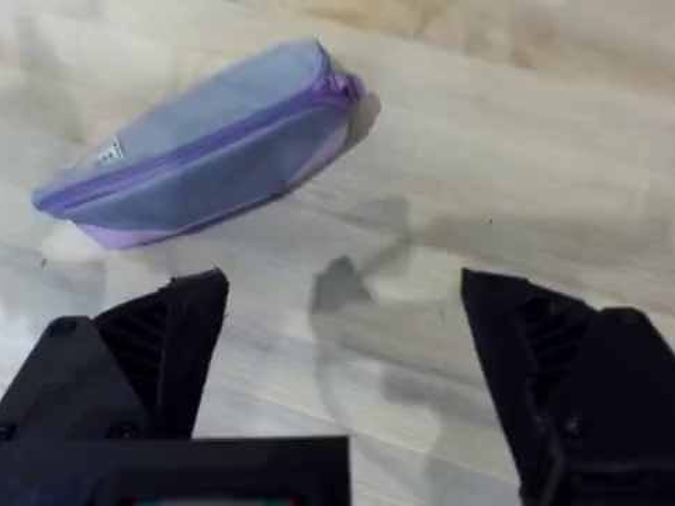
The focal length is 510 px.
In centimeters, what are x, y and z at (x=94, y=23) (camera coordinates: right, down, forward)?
(-18.9, -17.9, 39.8)

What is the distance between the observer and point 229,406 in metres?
0.40

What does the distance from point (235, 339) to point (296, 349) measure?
0.05m

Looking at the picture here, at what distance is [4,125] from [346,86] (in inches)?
11.52

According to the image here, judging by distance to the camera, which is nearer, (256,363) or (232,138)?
(232,138)

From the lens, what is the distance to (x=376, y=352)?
38.0cm

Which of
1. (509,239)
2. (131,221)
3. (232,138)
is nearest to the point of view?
(232,138)

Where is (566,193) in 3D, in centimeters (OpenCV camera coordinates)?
(15.9, -4.2, 35.7)

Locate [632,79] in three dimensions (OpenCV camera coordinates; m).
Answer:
(0.201, -0.119, 0.347)

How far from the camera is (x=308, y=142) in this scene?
32.2cm

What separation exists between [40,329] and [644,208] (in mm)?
463

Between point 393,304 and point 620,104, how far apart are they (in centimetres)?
20.9

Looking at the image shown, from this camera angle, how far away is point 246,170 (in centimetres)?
32.3

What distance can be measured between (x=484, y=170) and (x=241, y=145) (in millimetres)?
173

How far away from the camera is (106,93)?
400 millimetres

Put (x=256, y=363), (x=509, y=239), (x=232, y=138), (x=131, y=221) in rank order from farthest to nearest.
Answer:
(x=256, y=363)
(x=509, y=239)
(x=131, y=221)
(x=232, y=138)

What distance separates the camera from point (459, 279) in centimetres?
36.9

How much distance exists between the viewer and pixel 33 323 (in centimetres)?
41.7

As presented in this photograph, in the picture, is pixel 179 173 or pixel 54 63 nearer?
pixel 179 173

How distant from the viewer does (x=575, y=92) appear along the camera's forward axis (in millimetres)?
353

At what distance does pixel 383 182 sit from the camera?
37.4cm

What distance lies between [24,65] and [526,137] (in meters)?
0.39
